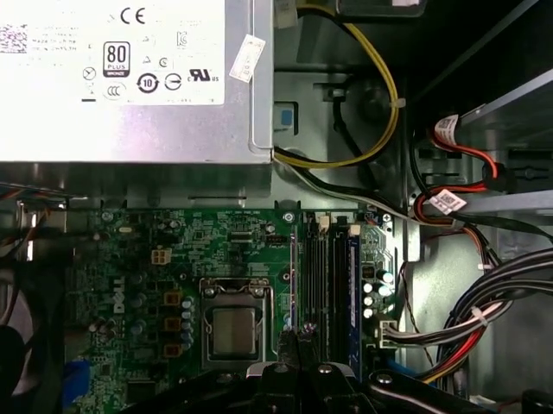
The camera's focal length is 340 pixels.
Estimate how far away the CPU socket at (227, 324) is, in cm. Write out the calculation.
Actual size ≈ 4.7 cm
Edge pixels: (202, 324), (269, 324)
Size in pixels = 269 - 202 = 67 px
Distance = focal length * actual size / size in pixels = 340 * 4.7 / 67 = 23.9 cm
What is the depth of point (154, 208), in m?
0.252
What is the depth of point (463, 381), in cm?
19.9
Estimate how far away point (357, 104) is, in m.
0.269
